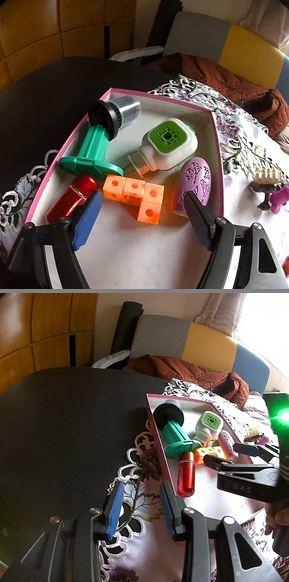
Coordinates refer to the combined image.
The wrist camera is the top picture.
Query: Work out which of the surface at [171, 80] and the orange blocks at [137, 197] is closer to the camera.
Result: the orange blocks at [137, 197]
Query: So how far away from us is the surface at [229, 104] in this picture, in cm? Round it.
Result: ~30 cm
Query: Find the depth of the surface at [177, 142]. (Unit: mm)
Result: ~140 mm
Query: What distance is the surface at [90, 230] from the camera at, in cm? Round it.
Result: ~8 cm
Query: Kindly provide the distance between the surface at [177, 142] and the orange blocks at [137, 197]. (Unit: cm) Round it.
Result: ~7 cm
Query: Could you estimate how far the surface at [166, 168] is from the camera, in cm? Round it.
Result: ~14 cm
